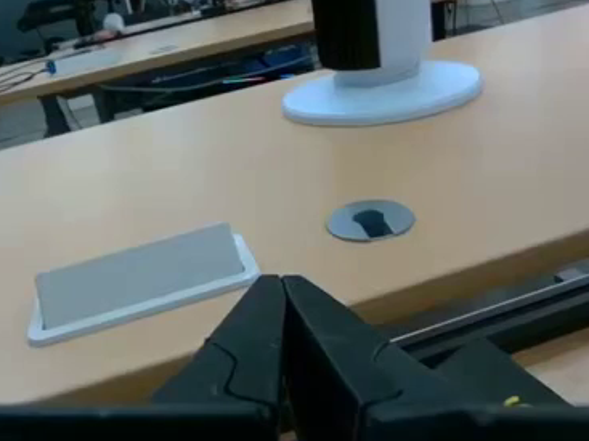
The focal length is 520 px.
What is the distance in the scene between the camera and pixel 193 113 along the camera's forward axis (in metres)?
0.91

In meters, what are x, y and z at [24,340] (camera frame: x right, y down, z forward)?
(-0.206, 0.092, 0.376)

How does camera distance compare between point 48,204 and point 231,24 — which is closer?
point 48,204

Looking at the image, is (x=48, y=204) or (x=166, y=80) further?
(x=166, y=80)

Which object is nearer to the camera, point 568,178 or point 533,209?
point 533,209

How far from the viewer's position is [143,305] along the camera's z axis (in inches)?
15.41

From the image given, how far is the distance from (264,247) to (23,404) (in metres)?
0.22

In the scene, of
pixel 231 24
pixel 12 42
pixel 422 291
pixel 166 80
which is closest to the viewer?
pixel 422 291

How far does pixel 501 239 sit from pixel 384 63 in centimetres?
41.2

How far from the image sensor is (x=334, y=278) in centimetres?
39.7

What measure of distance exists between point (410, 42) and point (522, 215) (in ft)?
1.30

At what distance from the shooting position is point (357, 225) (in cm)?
46.2

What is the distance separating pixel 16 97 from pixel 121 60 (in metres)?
0.29

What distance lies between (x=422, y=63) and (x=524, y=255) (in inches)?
21.24

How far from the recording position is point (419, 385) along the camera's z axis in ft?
0.21

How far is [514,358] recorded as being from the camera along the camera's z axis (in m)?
0.32

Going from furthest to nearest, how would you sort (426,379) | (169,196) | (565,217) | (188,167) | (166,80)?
1. (166,80)
2. (188,167)
3. (169,196)
4. (565,217)
5. (426,379)

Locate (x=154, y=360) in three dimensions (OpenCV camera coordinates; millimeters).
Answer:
(-94, 93, 340)

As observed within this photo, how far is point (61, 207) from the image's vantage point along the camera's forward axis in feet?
1.99

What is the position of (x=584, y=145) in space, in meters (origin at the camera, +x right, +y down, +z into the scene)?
(0.285, -0.075, 0.547)

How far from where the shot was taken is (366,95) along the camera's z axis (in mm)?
759

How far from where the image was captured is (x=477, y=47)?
99.6 cm

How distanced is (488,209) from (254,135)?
1.232 feet
